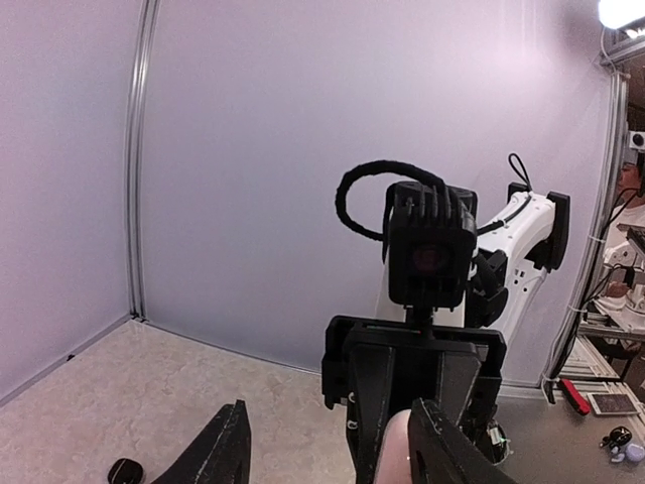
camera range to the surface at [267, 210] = 71.2cm
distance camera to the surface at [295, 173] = 68.2cm
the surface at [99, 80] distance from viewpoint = 58.8cm
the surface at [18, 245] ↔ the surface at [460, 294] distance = 69.0cm
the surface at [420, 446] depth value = 8.2cm
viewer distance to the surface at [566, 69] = 51.8cm
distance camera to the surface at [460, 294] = 15.0cm
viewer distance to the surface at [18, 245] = 47.5cm
